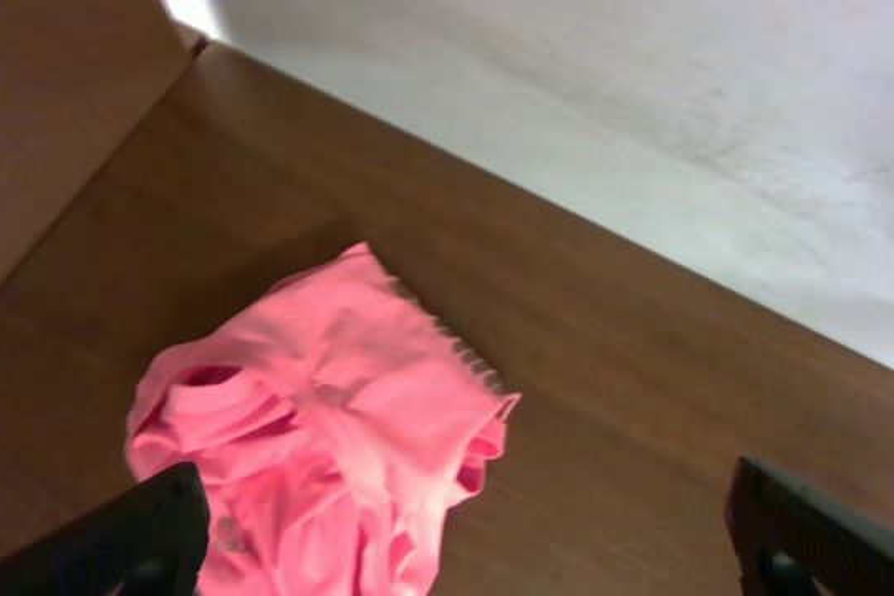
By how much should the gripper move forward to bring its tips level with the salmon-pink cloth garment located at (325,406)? 19.3 centimetres.
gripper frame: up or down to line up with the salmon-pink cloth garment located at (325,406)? Down.
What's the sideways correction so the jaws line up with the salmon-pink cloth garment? Left: 8.8 centimetres.
